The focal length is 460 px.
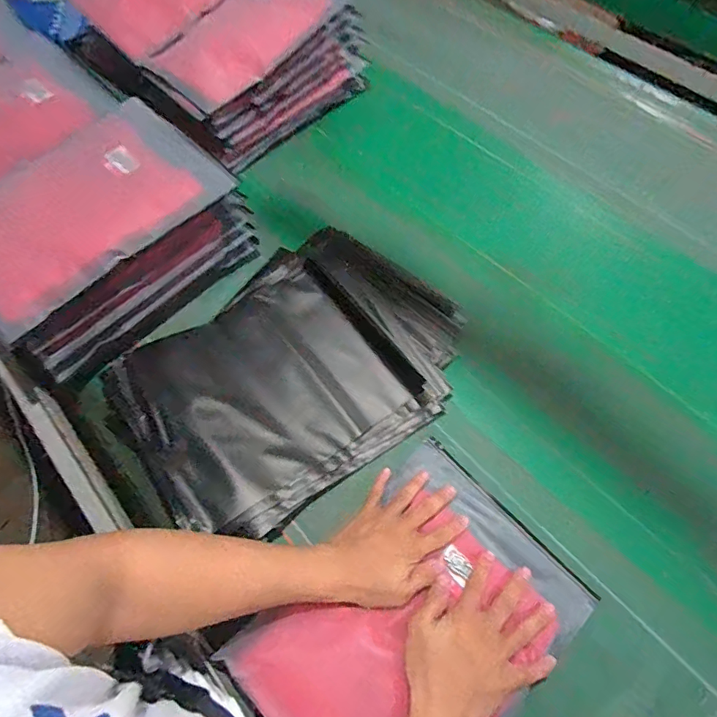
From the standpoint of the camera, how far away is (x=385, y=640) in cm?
46.8

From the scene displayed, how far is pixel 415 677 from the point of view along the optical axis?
447 mm

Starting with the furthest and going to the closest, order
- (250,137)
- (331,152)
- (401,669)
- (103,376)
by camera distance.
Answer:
(331,152)
(250,137)
(103,376)
(401,669)

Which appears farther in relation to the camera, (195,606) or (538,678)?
(538,678)

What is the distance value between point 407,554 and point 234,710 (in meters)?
0.222

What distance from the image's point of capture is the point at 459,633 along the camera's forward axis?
0.470 metres

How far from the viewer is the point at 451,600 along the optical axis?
489 mm

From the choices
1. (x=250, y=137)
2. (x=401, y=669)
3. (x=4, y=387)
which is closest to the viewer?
(x=401, y=669)

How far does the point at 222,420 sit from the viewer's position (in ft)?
1.956

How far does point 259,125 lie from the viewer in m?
0.853

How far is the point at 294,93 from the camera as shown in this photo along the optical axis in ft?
2.821

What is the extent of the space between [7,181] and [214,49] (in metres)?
0.627

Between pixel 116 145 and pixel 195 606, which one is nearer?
pixel 195 606

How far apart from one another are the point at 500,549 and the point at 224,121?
814 millimetres

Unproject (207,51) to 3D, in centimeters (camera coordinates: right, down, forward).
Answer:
(-33.6, -68.3, 101.8)

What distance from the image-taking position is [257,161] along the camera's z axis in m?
0.891

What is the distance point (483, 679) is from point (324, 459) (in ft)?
0.920

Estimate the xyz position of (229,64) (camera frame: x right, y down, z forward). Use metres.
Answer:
(-0.299, -0.679, 1.058)

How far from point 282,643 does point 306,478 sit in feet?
0.560

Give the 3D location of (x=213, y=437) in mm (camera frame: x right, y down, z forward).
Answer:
(-185, 101, 584)

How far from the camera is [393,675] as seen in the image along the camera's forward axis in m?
0.450

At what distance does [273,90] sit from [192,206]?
0.363 meters
